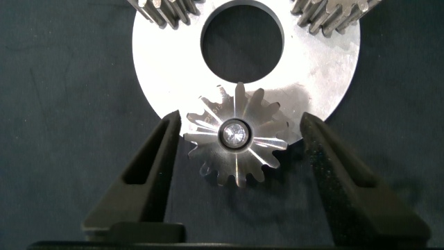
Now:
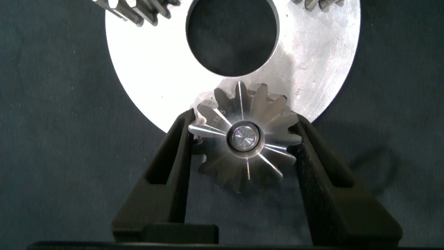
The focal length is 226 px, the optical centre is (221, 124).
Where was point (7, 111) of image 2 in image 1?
[47, 117]
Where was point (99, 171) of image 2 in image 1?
[120, 172]
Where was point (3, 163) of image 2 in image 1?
[39, 163]
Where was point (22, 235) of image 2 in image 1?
[47, 232]
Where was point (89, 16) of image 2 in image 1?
[120, 36]
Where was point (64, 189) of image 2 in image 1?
[87, 189]
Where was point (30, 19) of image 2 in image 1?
[74, 40]
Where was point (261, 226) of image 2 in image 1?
[273, 234]
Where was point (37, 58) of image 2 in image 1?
[76, 72]
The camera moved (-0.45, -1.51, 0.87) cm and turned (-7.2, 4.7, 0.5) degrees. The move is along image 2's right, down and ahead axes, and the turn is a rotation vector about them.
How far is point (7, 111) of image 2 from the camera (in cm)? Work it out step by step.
Same point in image 1: (47, 117)
Lens distortion: small
Corrected for the turn = (47, 117) rotated by (7.2, -4.7, -0.5) degrees = (13, 88)
Parallax in y = 88 - 111 = -23 px
Pixels from centre = 88 - 124 = -36 px
Depth = (focal length × move down - pixels from centre × move ahead) / parallax = (226 × (-1.51) - (-36) × 0.87) / (-23) = (-341.26 - (-31.32)) / (-23) = -309.94 / (-23) = 13.5 cm
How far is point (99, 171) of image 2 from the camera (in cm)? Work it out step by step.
Same point in image 1: (120, 172)
Lens distortion: small
Corrected for the turn = (120, 172) rotated by (7.2, -4.7, -0.5) degrees = (99, 145)
Parallax in y = 145 - 171 = -26 px
Pixels from centre = 145 - 124 = 21 px
Depth = (focal length × move down - pixels from centre × move ahead) / parallax = (226 × (-1.51) - 21 × 0.87) / (-26) = (-341.26 - 18.27) / (-26) = -359.53 / (-26) = 13.8 cm
